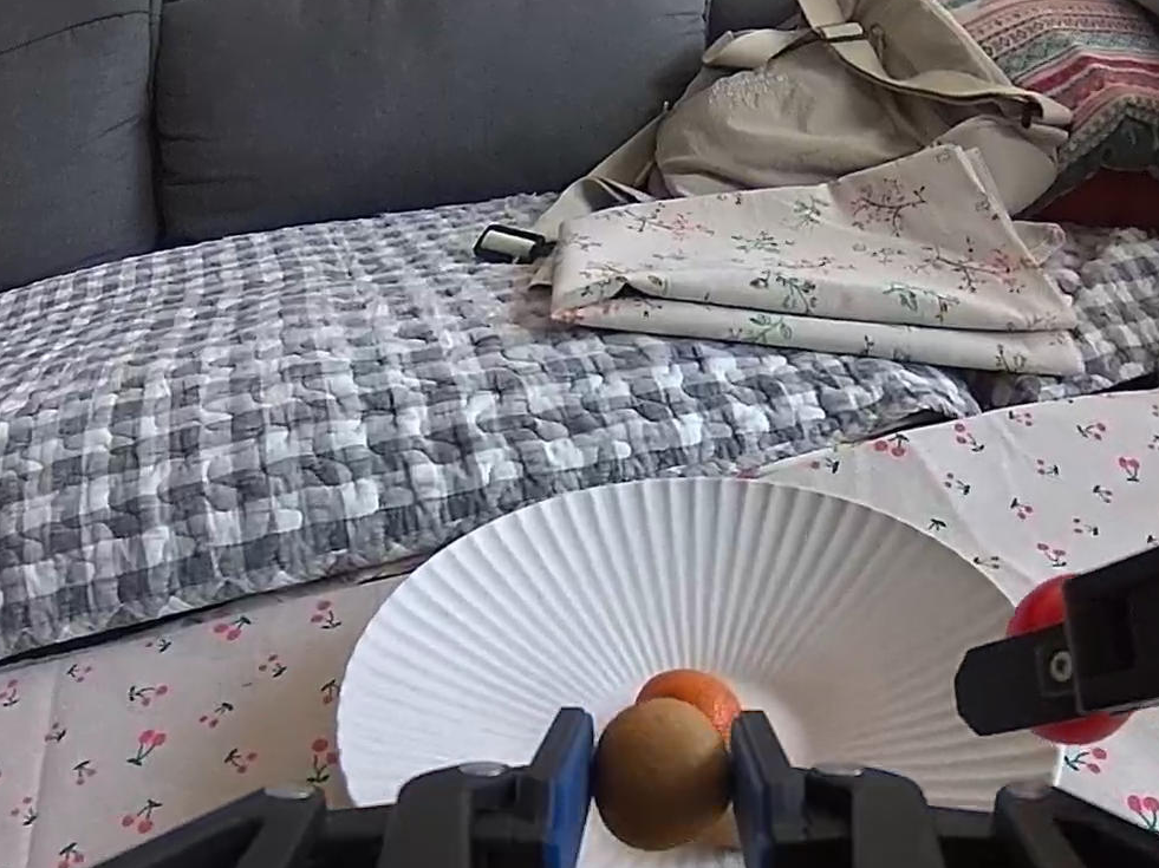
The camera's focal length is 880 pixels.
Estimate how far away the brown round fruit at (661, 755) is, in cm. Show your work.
Actual span: about 2.6 cm
Edge pixels: (661, 698), (661, 849)
Apparent span = 849 - 698 = 151 px
Distance from the camera = focal length * actual span / apparent span = 880 * 2.6 / 151 = 15.2 cm
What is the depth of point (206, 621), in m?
0.340
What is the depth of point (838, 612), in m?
0.307
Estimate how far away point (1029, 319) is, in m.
0.469
